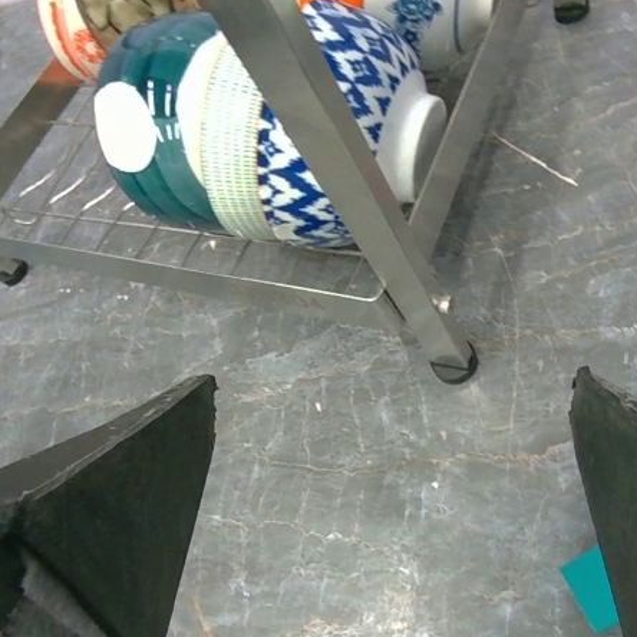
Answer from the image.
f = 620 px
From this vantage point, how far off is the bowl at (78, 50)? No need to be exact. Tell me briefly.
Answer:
17 inches.
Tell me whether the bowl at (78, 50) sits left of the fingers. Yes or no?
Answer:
Yes
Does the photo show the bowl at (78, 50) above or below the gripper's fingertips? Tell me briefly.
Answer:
In the photo, the bowl at (78, 50) is above the gripper's fingertips.
